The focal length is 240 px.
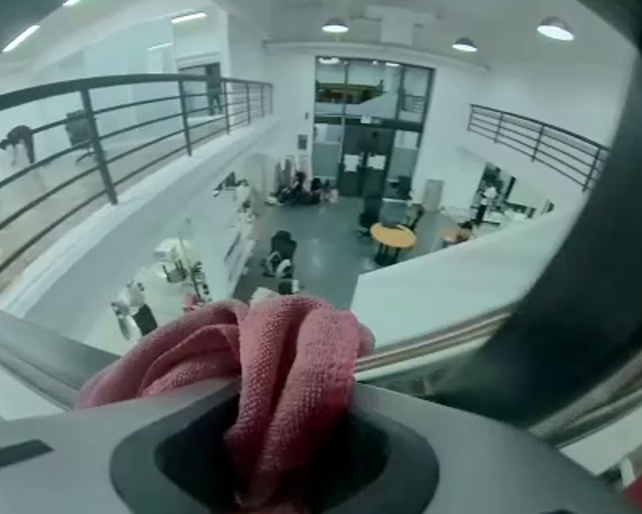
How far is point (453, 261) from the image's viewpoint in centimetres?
198.6

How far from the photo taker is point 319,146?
7577mm

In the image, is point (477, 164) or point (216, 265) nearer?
point (216, 265)

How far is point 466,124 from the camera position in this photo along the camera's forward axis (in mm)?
6780

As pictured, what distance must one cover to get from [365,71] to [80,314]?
843.4 centimetres

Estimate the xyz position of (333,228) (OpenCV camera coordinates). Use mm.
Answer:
(373, -824, 6937)

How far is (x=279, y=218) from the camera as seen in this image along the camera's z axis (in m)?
7.08

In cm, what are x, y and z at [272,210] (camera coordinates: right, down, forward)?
(-149.9, -148.2, 746.7)

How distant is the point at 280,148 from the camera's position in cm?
731.4

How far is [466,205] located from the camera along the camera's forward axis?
832.9cm

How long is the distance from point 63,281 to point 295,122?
745.7 cm

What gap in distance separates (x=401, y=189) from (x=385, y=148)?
1.60 m

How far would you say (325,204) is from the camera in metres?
8.13

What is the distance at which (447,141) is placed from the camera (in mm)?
7209

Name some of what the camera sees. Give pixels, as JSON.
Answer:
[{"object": "bunched pink-red cloth", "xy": [266, 370]}, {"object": "grey bar", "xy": [10, 335]}]

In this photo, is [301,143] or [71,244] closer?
[71,244]

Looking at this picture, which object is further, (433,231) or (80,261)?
(433,231)

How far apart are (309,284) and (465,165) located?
678.7 centimetres
